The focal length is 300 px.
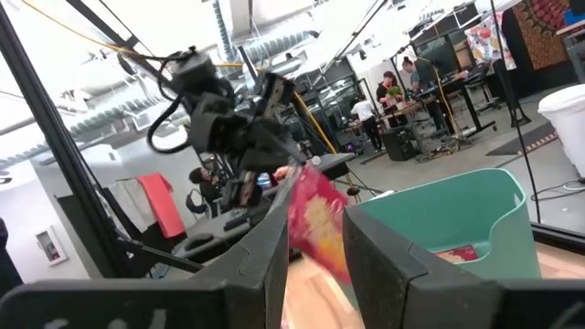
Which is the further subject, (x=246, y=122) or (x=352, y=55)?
(x=352, y=55)

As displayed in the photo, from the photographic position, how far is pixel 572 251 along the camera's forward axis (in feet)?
1.252

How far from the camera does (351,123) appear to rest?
5256 mm

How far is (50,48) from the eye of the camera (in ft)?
9.430

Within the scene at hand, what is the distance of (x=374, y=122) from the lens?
5.136 meters

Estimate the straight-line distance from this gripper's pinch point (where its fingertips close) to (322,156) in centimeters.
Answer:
123.0

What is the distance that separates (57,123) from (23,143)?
3.598 m

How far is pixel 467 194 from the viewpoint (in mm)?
461

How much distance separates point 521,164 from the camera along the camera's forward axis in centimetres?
279.0

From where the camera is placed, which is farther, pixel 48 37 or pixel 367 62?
pixel 367 62

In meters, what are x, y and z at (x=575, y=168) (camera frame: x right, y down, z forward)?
(2.270, 0.017, 2.330)

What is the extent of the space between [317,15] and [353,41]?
2.858 feet

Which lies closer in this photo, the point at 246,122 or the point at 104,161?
the point at 246,122

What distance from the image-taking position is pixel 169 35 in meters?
3.518

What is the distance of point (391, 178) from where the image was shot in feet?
13.495

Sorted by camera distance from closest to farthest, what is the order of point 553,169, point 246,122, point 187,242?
point 246,122
point 187,242
point 553,169

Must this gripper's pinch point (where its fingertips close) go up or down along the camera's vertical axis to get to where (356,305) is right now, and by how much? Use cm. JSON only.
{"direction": "down", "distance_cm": 18.5}

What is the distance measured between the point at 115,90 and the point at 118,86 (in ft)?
0.225

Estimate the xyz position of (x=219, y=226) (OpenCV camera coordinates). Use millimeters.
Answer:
(-289, 246, 1220)

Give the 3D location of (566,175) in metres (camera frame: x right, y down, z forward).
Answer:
(2.144, 0.073, 2.272)

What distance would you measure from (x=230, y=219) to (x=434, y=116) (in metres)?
4.116

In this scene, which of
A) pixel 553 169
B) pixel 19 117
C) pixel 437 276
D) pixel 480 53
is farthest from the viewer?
pixel 480 53

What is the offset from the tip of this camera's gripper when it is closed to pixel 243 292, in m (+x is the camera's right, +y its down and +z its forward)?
(-0.017, 0.000, -0.066)

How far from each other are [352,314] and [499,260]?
0.746ft

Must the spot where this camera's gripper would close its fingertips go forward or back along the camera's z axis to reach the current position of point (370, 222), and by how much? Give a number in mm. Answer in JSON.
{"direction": "back", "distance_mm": 20}

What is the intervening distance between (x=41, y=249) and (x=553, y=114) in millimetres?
4669

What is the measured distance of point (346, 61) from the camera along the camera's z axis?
5.225 metres
